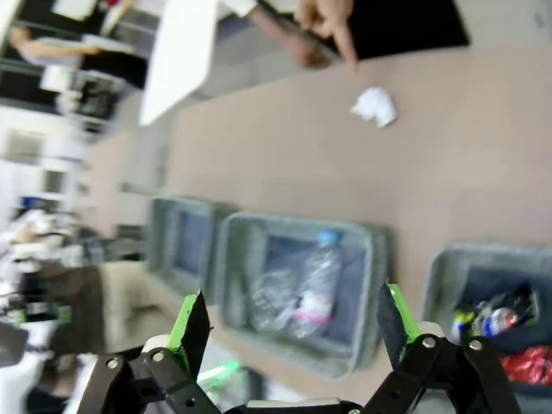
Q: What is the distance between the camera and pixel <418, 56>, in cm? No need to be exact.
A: 42 centimetres
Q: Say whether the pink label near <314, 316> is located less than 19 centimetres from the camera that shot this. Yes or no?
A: No
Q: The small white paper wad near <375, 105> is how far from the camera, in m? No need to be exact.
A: 0.44 metres
